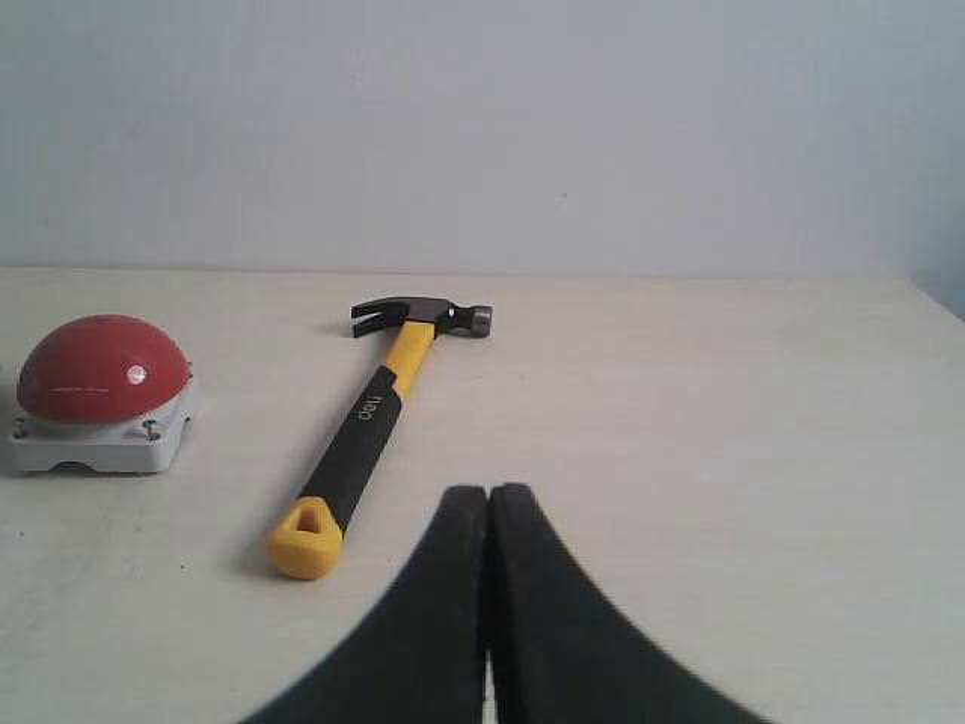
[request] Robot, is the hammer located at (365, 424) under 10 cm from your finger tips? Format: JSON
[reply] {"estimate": false}
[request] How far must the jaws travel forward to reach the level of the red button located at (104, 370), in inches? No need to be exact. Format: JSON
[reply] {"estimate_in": 11}
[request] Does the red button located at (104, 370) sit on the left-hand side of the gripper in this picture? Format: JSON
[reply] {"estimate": true}
